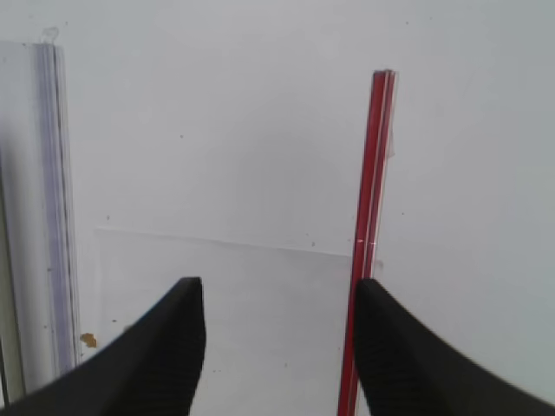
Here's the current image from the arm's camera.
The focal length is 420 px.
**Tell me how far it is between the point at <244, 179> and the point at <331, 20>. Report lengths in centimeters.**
About 8.9 cm

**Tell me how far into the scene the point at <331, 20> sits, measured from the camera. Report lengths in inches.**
About 8.0 in

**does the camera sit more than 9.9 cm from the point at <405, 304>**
Yes

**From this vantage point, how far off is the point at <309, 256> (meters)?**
About 0.232 m

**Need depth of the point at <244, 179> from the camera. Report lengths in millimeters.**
About 221 mm

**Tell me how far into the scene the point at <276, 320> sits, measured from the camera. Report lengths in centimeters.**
About 24.1 cm

